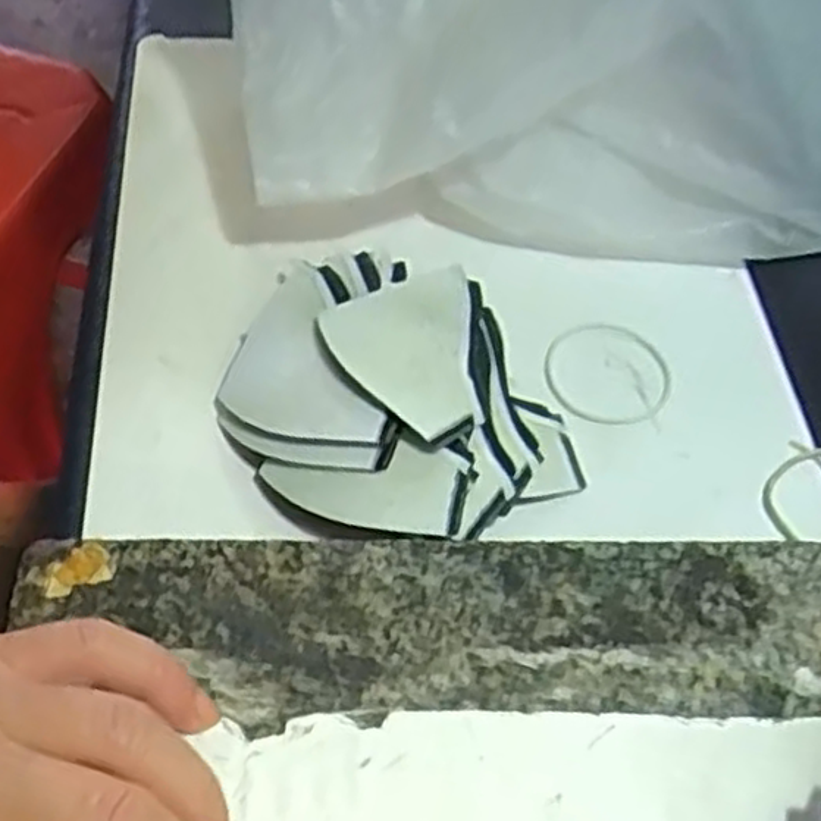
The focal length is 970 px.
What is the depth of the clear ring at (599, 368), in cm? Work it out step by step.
Opposite edges: (543, 374), (671, 374)
Real span ≈ 4.8 cm
Span in the image = 671 - 543 = 128 px
Depth = focal length × real span / span in the image = 970 × 4.8 / 128 = 36.4 cm
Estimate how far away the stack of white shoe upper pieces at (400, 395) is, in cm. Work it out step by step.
Opposite edges: (216, 418), (563, 421)
Real span ≈ 12.2 cm
Span in the image = √((563 - 216)² + (421 - 418)²) = 347 px
Depth = focal length × real span / span in the image = 970 × 12.2 / 347 = 34.1 cm
